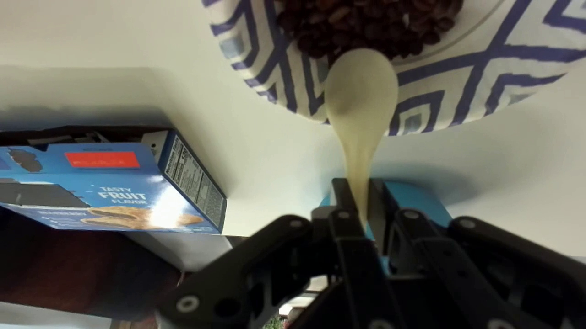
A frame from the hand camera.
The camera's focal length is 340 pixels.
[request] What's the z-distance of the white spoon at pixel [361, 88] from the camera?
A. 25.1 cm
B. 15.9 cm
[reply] B.
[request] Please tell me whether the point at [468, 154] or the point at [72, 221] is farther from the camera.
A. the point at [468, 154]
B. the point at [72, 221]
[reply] B.
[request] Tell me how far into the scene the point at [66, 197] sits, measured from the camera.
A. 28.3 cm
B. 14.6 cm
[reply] A.
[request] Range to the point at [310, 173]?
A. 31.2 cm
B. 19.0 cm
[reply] A.
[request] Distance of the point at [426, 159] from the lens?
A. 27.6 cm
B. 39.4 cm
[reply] A.
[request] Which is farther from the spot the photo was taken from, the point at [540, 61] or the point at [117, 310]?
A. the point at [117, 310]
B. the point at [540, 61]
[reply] A.
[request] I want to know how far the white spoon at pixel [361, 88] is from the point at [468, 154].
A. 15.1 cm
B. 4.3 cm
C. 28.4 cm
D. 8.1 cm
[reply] A.
